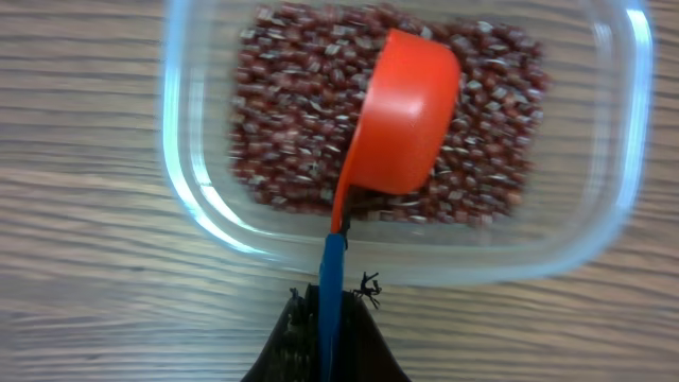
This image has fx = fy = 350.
point 438,93 camera depth: 12.6 cm
point 179,69 z distance from camera: 17.5 cm
point 438,93 to point 24,330 dist: 22.9 cm
point 48,75 distance to camera: 17.1 cm
depth of point 128,99: 17.4 cm
